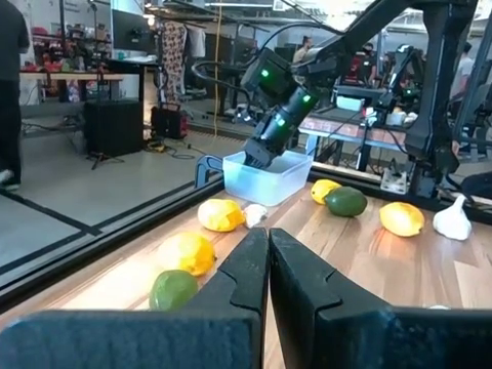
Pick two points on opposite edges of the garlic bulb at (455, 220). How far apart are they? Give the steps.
Actual span ≈ 5.3 cm
Endpoints: (447, 209), (467, 236)
Span in pixels = √((467 - 447)² + (236 - 209)²) = 34 px
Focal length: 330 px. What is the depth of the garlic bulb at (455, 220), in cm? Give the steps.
Depth = focal length · actual span / span in pixels = 330 · 5.3 / 34 = 51.4 cm
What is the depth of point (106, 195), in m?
2.688
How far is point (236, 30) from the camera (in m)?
5.394
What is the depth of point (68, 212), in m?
2.339
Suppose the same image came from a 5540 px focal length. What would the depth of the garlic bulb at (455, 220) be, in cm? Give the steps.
Depth = focal length · actual span / span in pixels = 5540 · 5.3 / 34 = 863.6 cm
